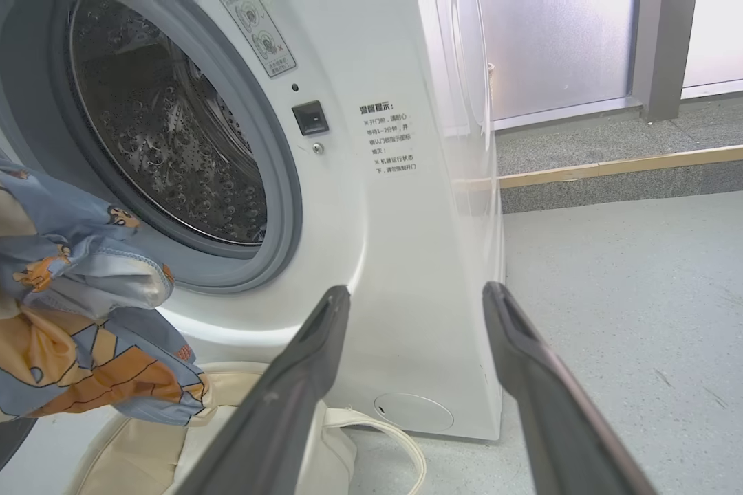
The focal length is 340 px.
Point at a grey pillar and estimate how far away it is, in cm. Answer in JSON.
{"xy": [651, 76], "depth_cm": 90.9}
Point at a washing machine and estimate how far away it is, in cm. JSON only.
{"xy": [272, 121], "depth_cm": 25.6}
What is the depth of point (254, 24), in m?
0.215
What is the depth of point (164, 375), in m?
0.286
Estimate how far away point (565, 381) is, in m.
0.071
